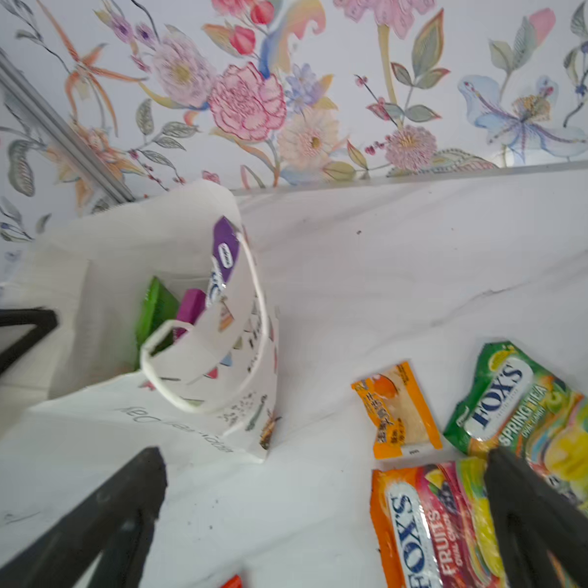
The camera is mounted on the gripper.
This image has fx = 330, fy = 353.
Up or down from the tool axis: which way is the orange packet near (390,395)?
down
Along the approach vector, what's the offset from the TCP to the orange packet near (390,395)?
22.8 centimetres
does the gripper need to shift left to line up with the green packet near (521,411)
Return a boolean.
false
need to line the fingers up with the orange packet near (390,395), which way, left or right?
right
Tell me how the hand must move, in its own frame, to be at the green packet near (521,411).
20.9 centimetres right; 18.0 centimetres down; 18.1 centimetres forward
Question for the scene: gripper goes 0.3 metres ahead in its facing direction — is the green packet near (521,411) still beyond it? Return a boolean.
false
